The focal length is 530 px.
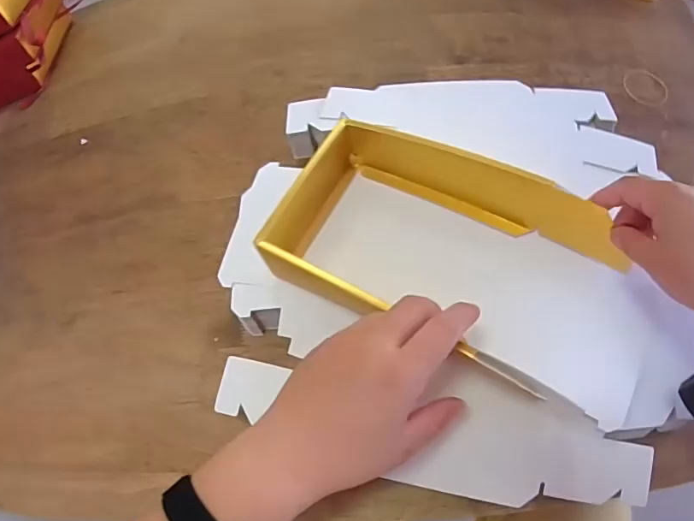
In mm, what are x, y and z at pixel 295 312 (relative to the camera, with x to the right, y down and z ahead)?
(-39, 39, 392)

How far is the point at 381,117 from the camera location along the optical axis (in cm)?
47.7

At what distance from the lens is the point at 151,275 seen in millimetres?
473

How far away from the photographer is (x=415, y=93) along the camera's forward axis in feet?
1.61

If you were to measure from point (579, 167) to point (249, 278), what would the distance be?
295 mm

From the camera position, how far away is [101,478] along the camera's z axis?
388 millimetres

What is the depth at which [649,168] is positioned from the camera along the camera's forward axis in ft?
1.38

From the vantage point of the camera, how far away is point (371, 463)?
0.860 feet

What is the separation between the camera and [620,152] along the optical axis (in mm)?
431

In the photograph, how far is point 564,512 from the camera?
0.50 meters

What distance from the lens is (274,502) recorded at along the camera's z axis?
24.3 centimetres

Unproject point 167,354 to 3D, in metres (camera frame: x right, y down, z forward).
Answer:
(-0.156, 0.078, 0.433)

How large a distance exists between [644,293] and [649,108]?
0.28m

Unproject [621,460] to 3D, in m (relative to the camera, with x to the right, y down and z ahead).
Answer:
(0.189, 0.128, 0.304)
